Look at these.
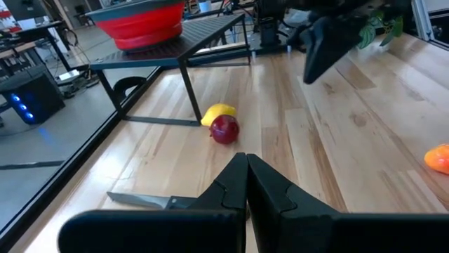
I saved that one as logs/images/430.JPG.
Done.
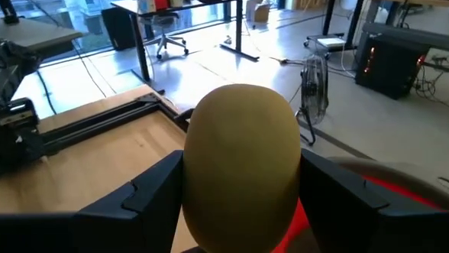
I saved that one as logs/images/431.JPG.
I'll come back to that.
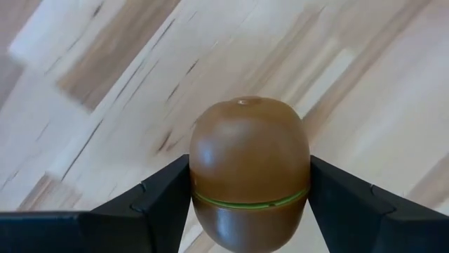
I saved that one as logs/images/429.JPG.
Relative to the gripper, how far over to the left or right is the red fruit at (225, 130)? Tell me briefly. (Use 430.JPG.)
13 millimeters to the left, roughly.

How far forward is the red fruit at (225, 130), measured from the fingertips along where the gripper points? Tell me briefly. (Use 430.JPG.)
Estimated 238 millimeters.

